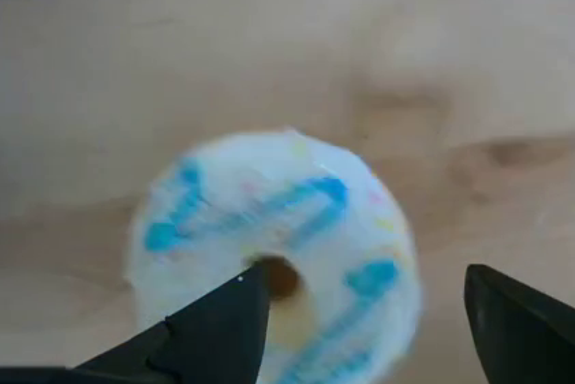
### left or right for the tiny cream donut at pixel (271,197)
Left for the tiny cream donut at pixel (271,197).

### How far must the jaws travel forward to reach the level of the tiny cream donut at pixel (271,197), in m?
0.006 m along the approach axis.

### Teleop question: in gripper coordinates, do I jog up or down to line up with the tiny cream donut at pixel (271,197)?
It's up in the gripper's frame.

